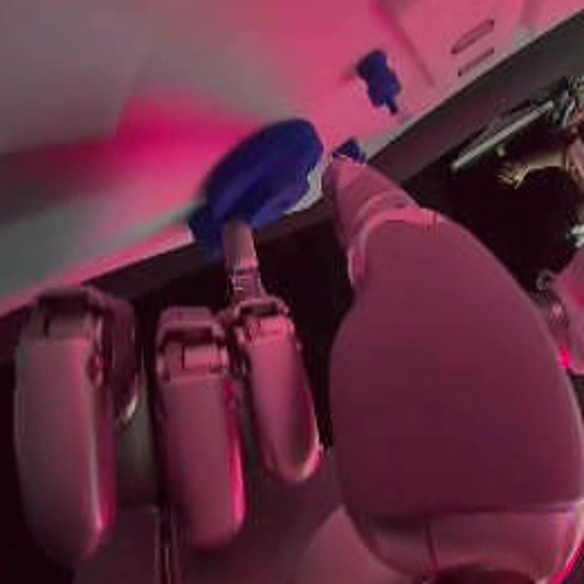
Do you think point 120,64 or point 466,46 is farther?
point 466,46

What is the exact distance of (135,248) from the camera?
0.156 metres

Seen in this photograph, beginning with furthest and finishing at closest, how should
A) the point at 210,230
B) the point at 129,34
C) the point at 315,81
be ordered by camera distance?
1. the point at 210,230
2. the point at 315,81
3. the point at 129,34

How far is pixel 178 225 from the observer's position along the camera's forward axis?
0.165 metres

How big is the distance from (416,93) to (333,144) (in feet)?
0.196

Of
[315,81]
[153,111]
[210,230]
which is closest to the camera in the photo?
[153,111]

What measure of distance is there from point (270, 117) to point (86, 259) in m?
0.102

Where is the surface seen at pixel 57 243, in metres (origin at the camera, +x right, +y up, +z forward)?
(-0.092, 0.014, 0.099)

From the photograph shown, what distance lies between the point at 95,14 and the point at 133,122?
35 millimetres

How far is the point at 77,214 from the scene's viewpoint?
94 millimetres

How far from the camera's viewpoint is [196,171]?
0.400ft

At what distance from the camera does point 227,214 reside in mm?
143

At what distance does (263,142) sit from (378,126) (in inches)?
4.34

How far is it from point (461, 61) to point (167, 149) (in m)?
0.148

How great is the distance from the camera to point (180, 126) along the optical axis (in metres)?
0.089

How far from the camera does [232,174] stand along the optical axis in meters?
0.123

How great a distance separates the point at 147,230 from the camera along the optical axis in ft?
0.473

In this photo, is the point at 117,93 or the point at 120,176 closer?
the point at 117,93

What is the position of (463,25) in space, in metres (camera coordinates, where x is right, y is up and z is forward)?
(0.069, 0.088, 0.092)

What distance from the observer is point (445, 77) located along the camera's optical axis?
5.43 inches

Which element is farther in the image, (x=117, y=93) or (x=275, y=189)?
(x=275, y=189)

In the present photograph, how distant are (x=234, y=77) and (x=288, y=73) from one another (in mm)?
21

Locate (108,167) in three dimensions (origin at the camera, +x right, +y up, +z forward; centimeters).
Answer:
(-5.8, 3.1, 8.4)
